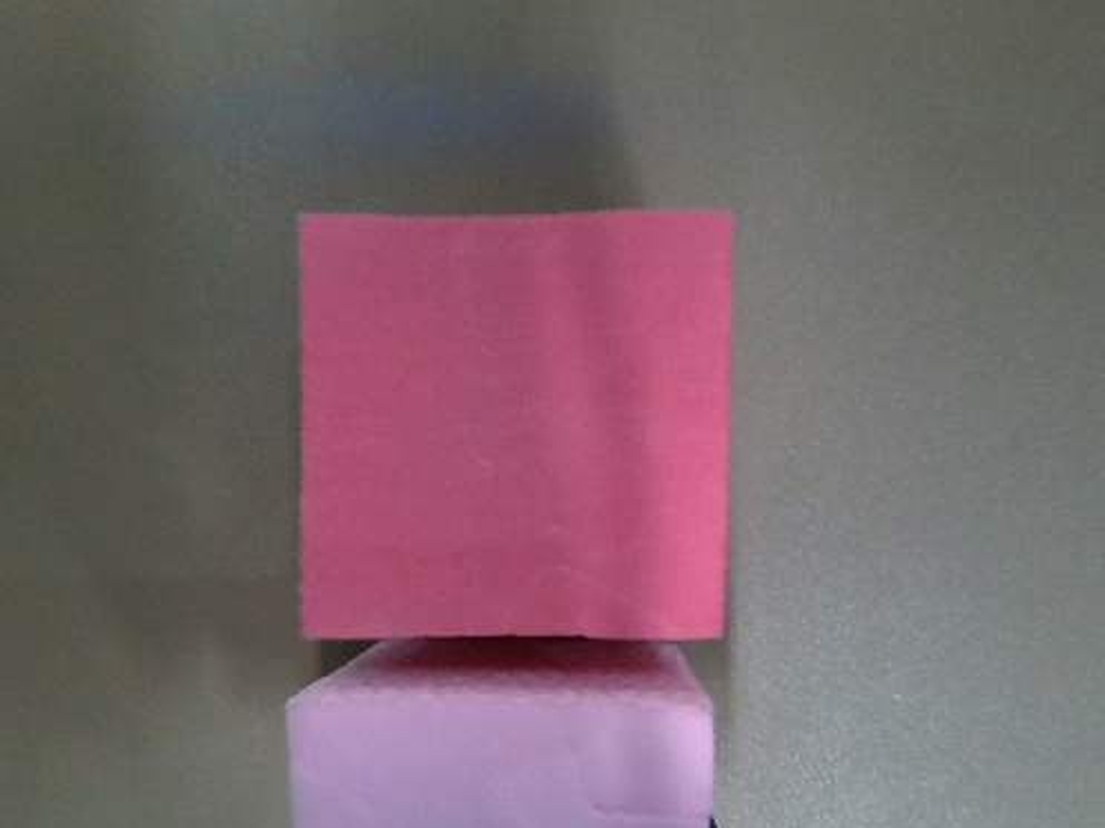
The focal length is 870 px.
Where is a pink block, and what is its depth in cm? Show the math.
Pixel: (517, 372)
Endpoints: (304, 425), (727, 425)
Span in the image = 727 - 304 = 423 px
Physical span ≈ 5.8 cm
Depth = focal length · physical span / span in the image = 870 · 5.8 / 423 = 11.9 cm
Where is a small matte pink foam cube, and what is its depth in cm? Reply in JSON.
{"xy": [504, 795], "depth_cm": 11.9}
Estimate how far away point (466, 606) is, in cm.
12.0
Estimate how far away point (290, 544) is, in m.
0.182
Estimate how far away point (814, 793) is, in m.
0.181
